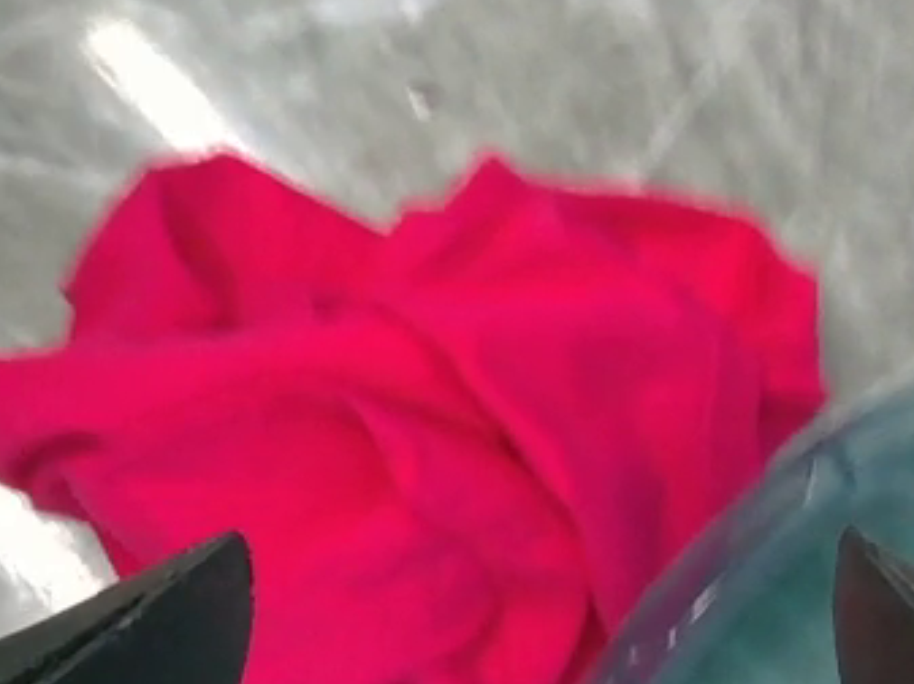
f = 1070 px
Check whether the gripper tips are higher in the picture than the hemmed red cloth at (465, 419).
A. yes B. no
B
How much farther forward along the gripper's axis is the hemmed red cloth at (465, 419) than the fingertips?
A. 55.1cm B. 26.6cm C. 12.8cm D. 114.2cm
C
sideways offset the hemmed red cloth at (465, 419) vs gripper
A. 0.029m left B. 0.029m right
A
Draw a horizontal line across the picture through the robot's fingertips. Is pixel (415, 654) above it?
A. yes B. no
B
